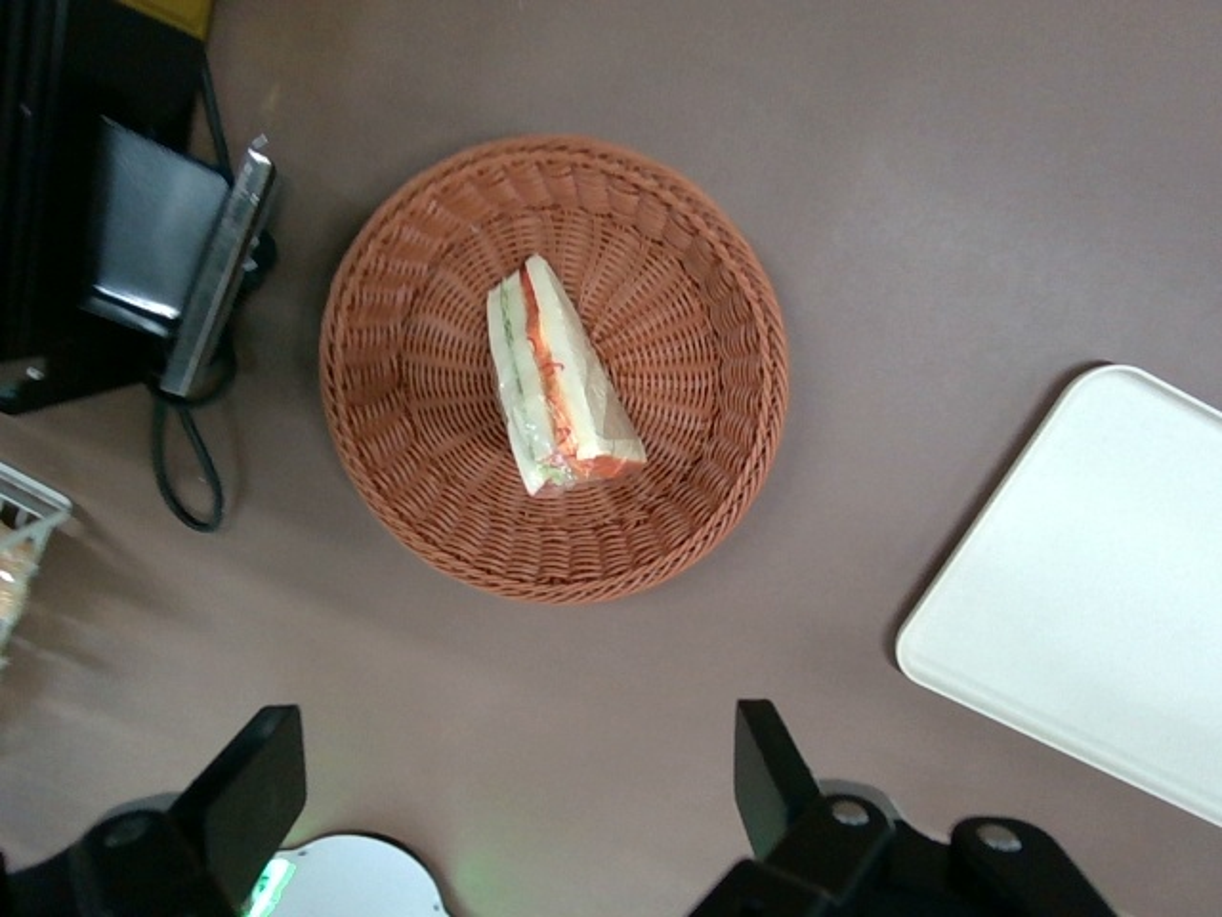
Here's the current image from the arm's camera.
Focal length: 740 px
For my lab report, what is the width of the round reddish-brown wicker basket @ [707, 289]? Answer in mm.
Looks like 292 mm.

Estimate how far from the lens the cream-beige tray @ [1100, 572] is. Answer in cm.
I'd say 53.0 cm.

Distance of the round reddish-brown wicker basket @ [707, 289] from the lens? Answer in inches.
About 18.6 in from the camera.

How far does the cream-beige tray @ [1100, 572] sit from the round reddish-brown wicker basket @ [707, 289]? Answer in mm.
Best guess: 352 mm.

